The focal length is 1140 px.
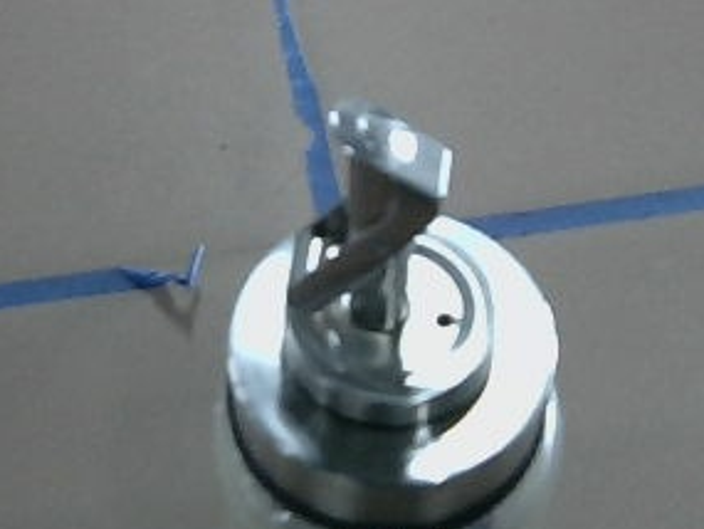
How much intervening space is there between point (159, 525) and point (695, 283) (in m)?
0.19

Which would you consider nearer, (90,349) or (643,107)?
(90,349)

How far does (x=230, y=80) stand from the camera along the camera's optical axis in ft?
1.43

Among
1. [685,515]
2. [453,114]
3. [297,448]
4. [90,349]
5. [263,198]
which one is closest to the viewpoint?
[297,448]

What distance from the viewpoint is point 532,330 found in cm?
17.7

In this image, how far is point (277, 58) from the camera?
1.450ft

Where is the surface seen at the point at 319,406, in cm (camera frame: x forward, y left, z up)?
(16.9, 0.5, -2.1)

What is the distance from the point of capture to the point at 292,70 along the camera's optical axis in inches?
17.24

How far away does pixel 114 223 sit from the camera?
1.291ft

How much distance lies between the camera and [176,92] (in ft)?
1.41

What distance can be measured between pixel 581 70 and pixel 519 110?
0.110 feet

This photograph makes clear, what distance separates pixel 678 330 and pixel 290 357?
23.6 cm

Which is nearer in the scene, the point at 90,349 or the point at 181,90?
the point at 90,349

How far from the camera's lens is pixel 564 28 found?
0.46 meters

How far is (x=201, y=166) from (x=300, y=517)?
0.25 m

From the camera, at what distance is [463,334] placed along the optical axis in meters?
0.17

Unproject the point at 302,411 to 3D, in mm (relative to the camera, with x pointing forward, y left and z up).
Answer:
(170, 7, -22)

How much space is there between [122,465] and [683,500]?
0.17 metres

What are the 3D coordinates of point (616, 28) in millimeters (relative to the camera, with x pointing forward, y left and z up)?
(455, -106, 95)

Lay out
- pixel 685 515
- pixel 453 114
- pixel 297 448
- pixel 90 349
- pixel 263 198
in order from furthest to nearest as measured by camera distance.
1. pixel 453 114
2. pixel 263 198
3. pixel 90 349
4. pixel 685 515
5. pixel 297 448

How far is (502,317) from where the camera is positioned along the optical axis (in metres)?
0.18

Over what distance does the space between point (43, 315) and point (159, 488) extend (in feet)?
0.24

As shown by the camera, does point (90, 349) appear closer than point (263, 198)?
Yes
